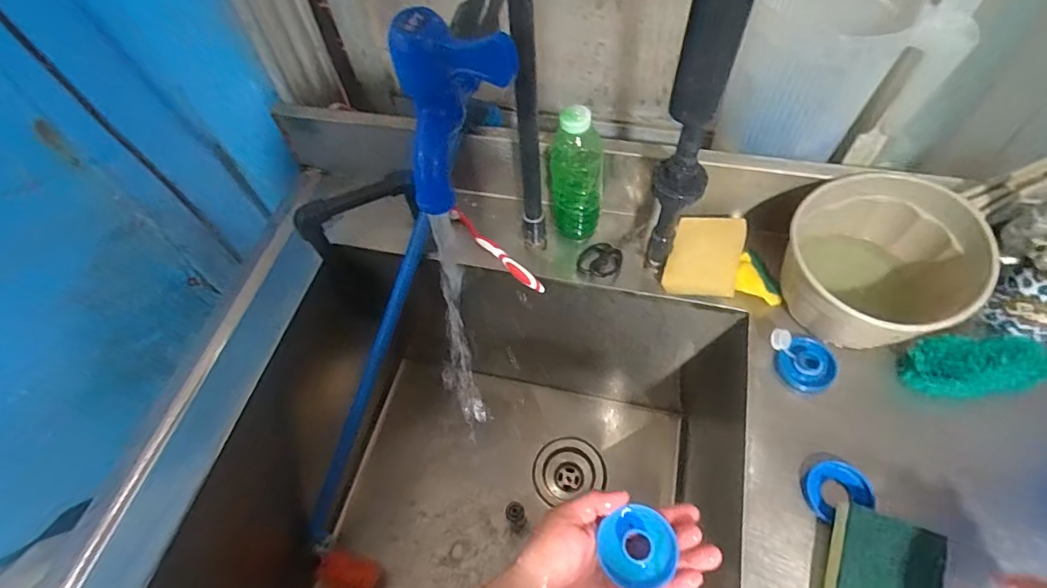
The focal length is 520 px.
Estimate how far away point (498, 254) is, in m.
0.634
